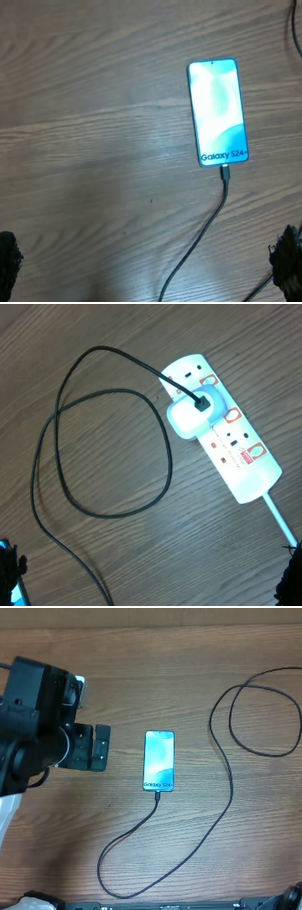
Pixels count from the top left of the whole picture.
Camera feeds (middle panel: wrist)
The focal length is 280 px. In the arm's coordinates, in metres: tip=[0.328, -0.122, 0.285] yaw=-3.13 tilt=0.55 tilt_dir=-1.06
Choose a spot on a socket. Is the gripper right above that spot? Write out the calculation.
Socket: at (227, 434)
Spot straight below the gripper: (216, 494)
Offset right in the image ≈ 0.015 m
Offset up in the image ≈ 0.077 m
Image right, in the arm's axes = (cos(yaw), sin(yaw)) = (cos(-3.13), sin(-3.13)) = (-1.000, -0.012)
Image up, in the arm's axes = (-sin(yaw), cos(yaw)) = (0.012, -1.000)
Move = offset right * image right + offset up * image up = 0.015 * (-1.000, -0.012) + 0.077 * (0.012, -1.000) = (-0.014, -0.077) m
Goal = tip + move = (0.328, -0.122) + (-0.014, -0.077) = (0.314, -0.199) m
Distance to move = sqrt((-0.014)^2 + (-0.077)^2) = 0.078 m
Lined up (within 0.02 m)? 0.078 >= 0.02, so no
